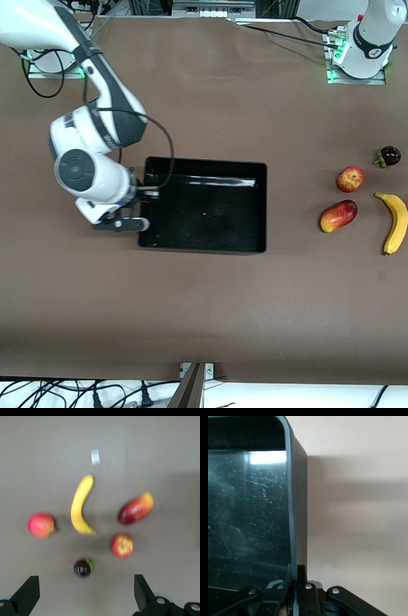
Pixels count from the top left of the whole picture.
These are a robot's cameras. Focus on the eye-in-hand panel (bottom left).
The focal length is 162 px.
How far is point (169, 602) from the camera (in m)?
0.103
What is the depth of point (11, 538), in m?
0.561
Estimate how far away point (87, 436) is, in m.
0.474
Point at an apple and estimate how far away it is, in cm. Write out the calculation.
Position in the image: (121, 545)
Opposite edges: (122, 533), (122, 558)
Apparent size = 558 - 533 = 25 px
True size ≈ 7.9 cm
Distance from the camera = focal length * true size / apparent size = 162 * 7.9 / 25 = 51.2 cm
